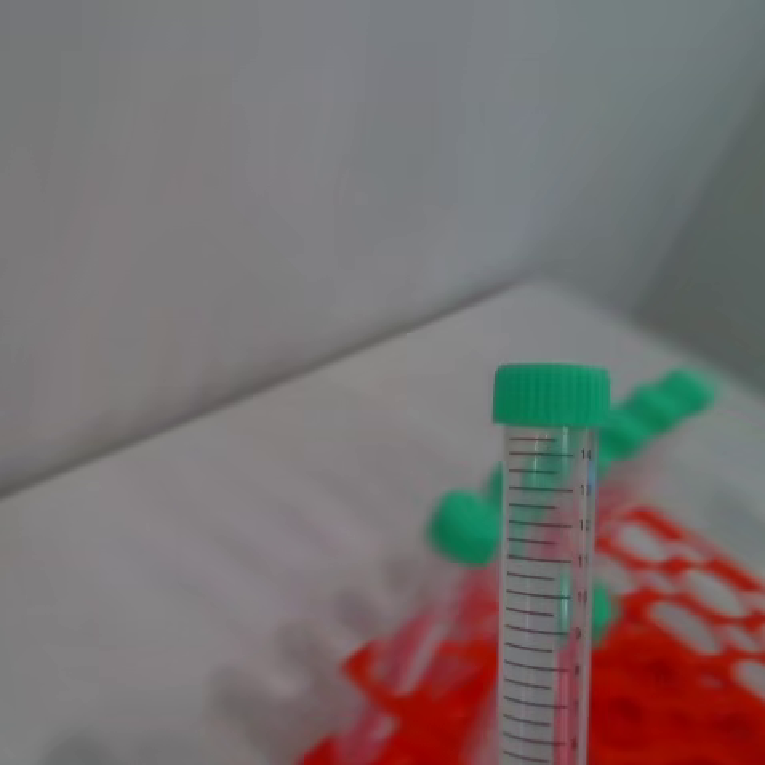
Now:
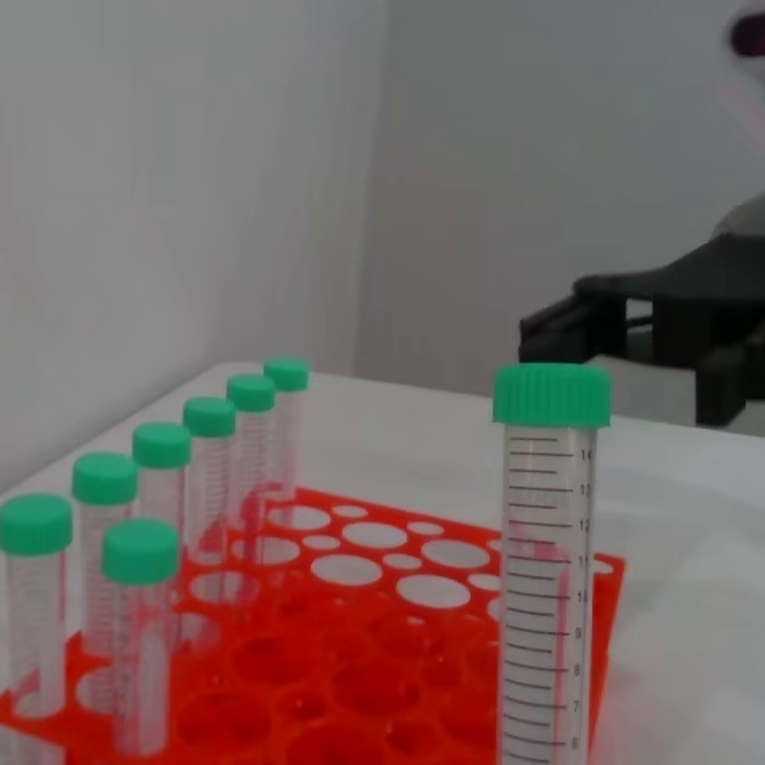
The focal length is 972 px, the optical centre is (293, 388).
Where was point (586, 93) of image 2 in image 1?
out of view
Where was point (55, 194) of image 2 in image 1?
[469, 86]
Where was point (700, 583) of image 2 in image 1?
out of view
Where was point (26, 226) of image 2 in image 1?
[433, 115]
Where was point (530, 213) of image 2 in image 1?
out of view
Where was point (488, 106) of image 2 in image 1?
out of view
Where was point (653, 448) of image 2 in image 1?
out of view
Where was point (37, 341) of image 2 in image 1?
[395, 231]
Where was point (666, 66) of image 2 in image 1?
out of view
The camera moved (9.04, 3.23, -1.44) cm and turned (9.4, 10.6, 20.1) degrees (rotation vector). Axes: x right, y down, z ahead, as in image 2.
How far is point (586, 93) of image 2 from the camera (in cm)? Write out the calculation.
Same point in image 1: out of view, so can't triangulate
Depth ~ 106.6 cm
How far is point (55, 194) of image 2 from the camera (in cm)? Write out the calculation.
Same point in image 1: (469, 86)
Lens distortion: small
With the camera's turn undone = (469, 86) rotated by (-9.4, -10.6, -20.1) degrees = (205, 244)
Disparity in x = 205 - 55 = 150 px
Pixels from centre = 205 - 293 = -88 px
Depth = (focal length * move right - pixels from centre * move ahead) / disparity = (972 * 9.04 - (-88) * (-1.44)) / 150 = (8786.88 - 126.72) / 150 = 8660.16 / 150 = 57.7 cm
